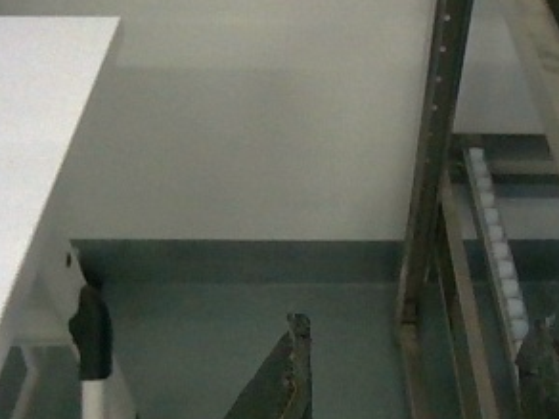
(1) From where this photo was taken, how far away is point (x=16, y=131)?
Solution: About 26.2 in from the camera.
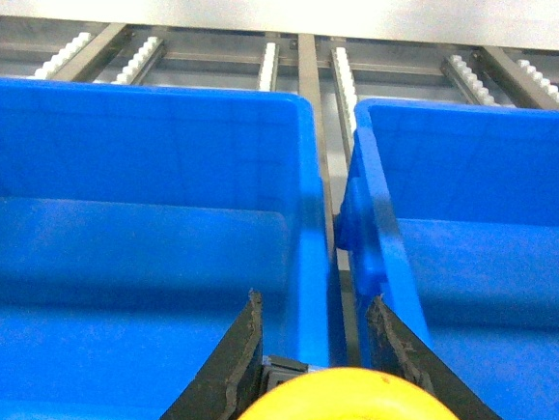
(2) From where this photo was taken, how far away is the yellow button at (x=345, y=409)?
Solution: About 2.5 in from the camera.
